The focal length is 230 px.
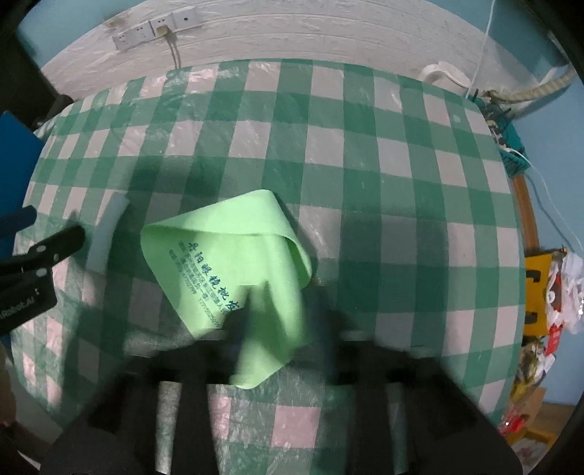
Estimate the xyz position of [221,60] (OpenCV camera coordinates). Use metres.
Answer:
(-0.213, -0.609, 0.583)

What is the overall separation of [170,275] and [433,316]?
193 millimetres

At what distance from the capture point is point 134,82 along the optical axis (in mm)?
170

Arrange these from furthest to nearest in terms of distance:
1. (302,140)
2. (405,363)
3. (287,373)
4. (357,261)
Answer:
(302,140) → (357,261) → (287,373) → (405,363)

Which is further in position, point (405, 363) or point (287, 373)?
point (287, 373)

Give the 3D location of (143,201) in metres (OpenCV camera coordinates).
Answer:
(-0.115, -0.029, 0.158)

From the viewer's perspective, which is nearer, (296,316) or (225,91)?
(296,316)

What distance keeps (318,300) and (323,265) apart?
2.3 cm

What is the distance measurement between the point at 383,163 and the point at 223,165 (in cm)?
12.6

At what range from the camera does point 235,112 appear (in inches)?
6.72

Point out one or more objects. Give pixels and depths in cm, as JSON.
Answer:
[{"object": "green cloth", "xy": [233, 263], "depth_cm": 14.5}, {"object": "checked tablecloth", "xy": [365, 182], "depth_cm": 15.9}]

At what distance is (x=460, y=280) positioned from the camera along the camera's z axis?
135 millimetres

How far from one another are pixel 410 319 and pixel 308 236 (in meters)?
0.10

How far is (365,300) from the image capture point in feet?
0.46

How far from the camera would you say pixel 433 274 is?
0.455ft

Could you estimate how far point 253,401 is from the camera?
4.69 inches

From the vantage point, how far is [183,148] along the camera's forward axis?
0.547ft

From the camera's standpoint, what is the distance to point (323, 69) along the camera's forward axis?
6.63 inches
